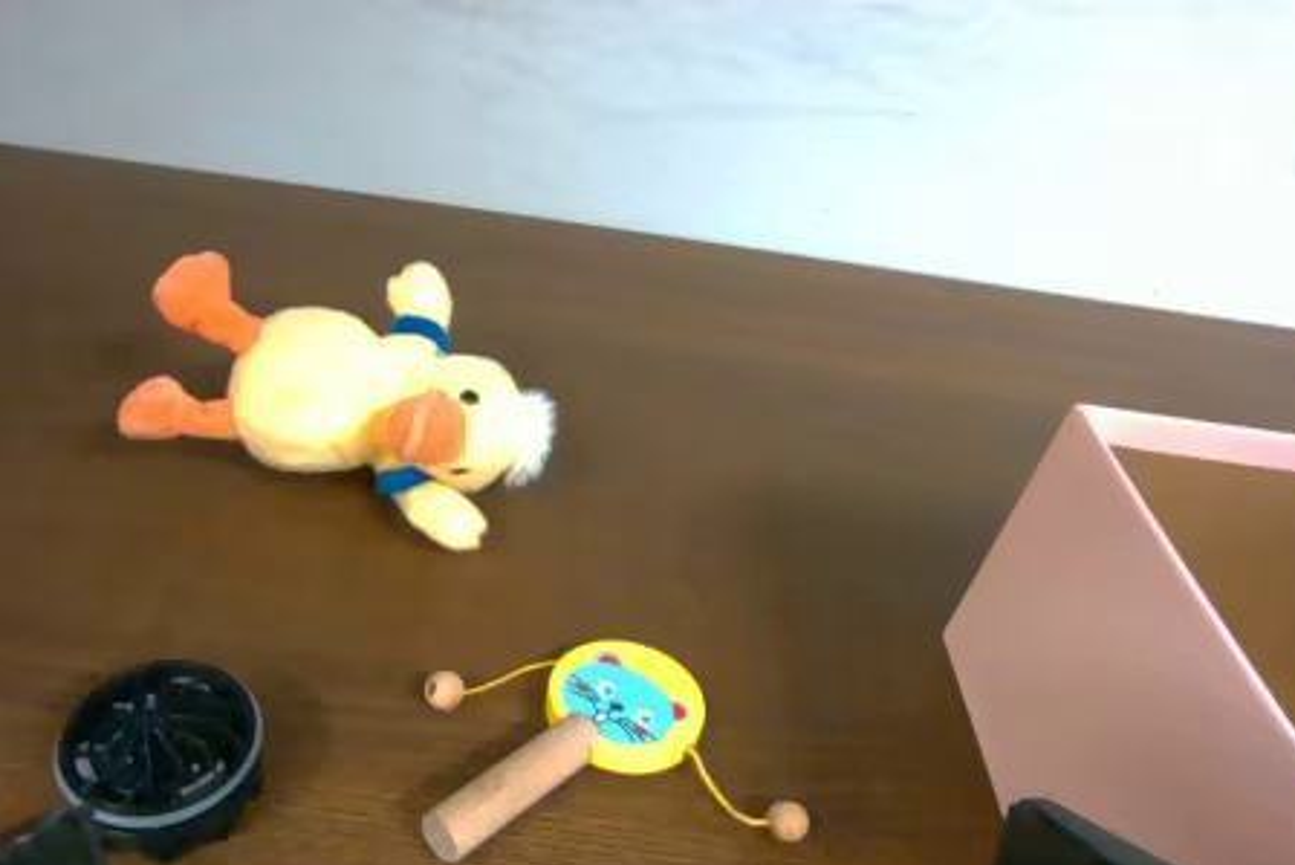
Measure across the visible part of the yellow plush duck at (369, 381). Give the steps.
Real size: about 15.3 cm
Edges: (159, 309), (550, 444)
Apparent size = sqrt((550 - 159)^2 + (444 - 309)^2) = 414 px
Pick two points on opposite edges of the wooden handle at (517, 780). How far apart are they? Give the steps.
Real size: about 5.8 cm
Edges: (432, 845), (591, 724)
Apparent size = sqrt((591 - 432)^2 + (845 - 724)^2) = 200 px
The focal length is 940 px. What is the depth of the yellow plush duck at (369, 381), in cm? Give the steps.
Depth = focal length * real size / apparent size = 940 * 15.3 / 414 = 34.7 cm
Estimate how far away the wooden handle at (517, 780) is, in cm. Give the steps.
Depth = focal length * real size / apparent size = 940 * 5.8 / 200 = 27.3 cm
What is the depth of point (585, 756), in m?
0.273
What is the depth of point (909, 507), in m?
0.404
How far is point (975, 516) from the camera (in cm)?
40.5
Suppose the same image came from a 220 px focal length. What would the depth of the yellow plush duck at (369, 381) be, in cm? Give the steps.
Depth = focal length * real size / apparent size = 220 * 15.3 / 414 = 8.1 cm
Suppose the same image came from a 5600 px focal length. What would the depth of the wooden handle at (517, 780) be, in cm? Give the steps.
Depth = focal length * real size / apparent size = 5600 * 5.8 / 200 = 162.4 cm
